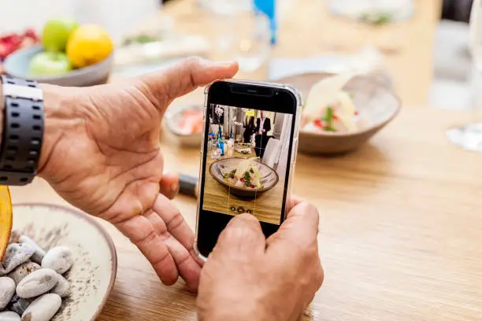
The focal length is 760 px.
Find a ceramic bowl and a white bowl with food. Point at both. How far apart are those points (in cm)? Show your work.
Ceramic bowl: at (367, 108), depth ~ 138.9 cm
White bowl with food: at (342, 110), depth ~ 133.2 cm
Gap across the image ~ 5.3 cm
Depth gap = 138.9 - 133.2 = 5.7 cm
Total distance = sqrt(gap across the image**2 + depth gap**2) = sqrt(5.3**2 + 5.7**2) = 7.8 cm
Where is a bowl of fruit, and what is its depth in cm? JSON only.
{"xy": [64, 55], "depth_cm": 151.7}
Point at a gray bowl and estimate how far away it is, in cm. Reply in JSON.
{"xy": [66, 79], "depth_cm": 140.9}
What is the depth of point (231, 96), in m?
1.057
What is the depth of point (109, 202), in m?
1.075
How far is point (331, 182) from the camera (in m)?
1.295
